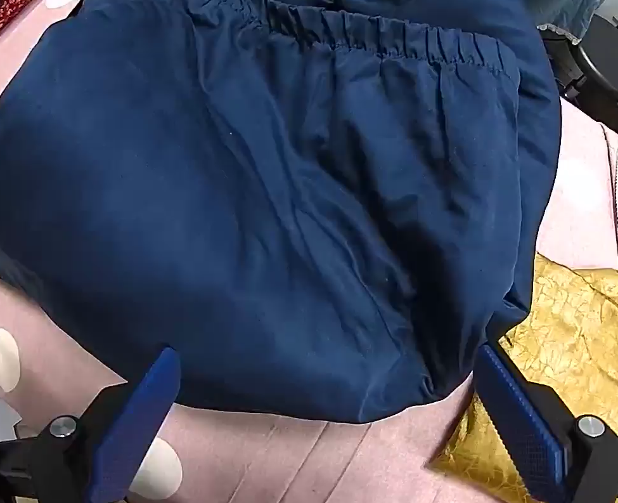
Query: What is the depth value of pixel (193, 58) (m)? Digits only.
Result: 0.24
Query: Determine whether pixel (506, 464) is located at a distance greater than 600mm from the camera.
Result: No.
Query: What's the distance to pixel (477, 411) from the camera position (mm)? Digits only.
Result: 302
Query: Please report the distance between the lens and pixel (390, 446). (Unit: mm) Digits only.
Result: 324
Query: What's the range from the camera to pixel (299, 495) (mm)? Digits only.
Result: 309
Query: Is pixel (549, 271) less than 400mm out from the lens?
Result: Yes.
